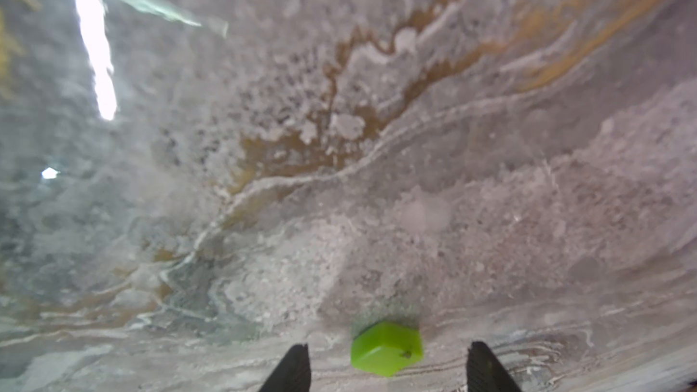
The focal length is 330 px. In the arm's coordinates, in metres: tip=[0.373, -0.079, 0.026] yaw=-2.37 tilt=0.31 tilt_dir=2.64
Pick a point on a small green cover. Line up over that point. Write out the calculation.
Small green cover: pixel (388, 344)
Spot straight below the gripper: (387, 336)
Offset right in the image ≈ 0.000 m
Offset up in the image ≈ -0.003 m
Image right, in the arm's axes = (cos(yaw), sin(yaw)) = (cos(-2.37), sin(-2.37)) = (-0.717, -0.697)
Image up, in the arm's axes = (-sin(yaw), cos(yaw)) = (0.697, -0.717)
Move = offset right × image right + offset up × image up = 0.000 × (-0.717, -0.697) + (-0.003) × (0.697, -0.717) = (-0.002, 0.002) m
Goal = tip + move = (0.373, -0.079) + (-0.002, 0.002) = (0.371, -0.077) m
Distance to move = √((-0.002)² + 0.002²) = 0.003 m
Lined up before moving (within 0.02 m)? 0.003 < 0.02, so yes
